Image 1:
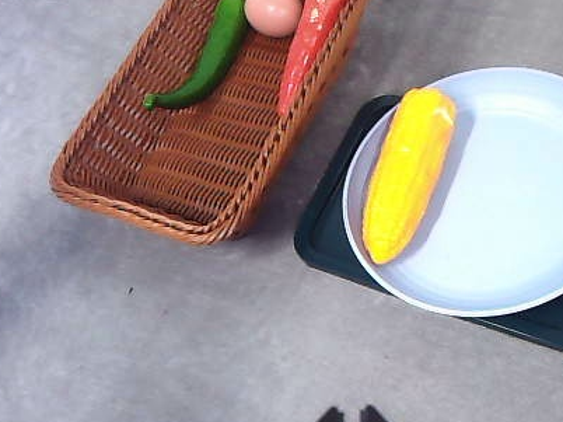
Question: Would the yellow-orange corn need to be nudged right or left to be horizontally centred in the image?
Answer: left

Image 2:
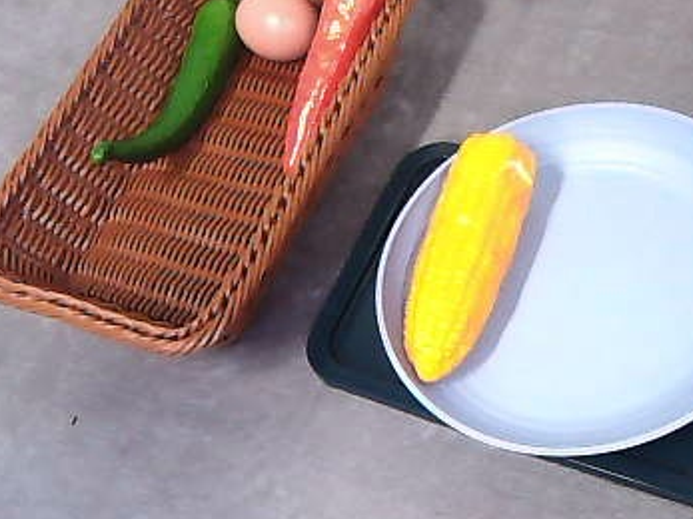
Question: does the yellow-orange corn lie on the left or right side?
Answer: right

